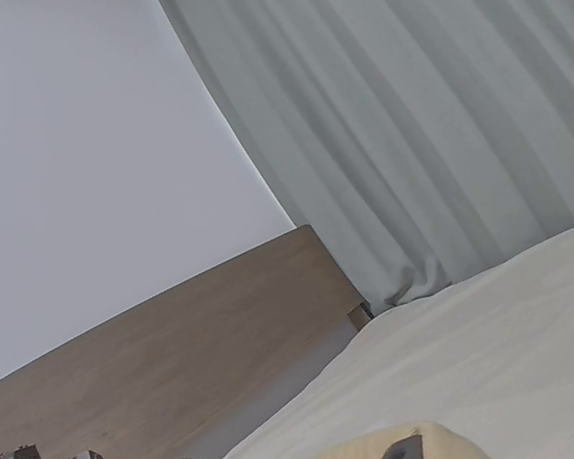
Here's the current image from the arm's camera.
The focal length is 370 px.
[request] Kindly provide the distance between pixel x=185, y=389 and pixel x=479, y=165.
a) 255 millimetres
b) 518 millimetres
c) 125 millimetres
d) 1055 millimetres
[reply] d
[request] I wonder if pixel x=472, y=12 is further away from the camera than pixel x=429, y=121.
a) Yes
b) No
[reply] b
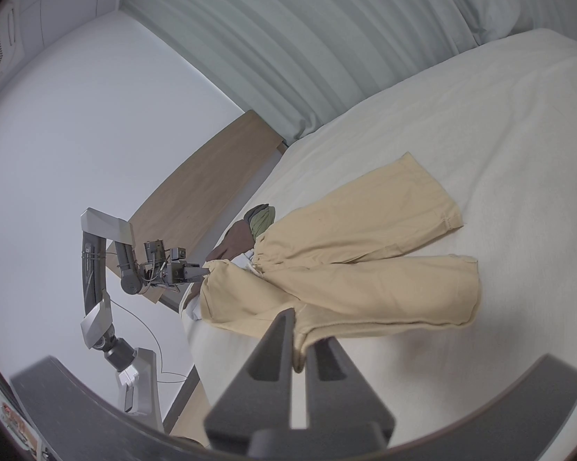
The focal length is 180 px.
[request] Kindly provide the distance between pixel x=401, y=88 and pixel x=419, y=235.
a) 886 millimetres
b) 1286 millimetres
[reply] a
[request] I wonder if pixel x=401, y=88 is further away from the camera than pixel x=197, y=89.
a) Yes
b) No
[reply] b
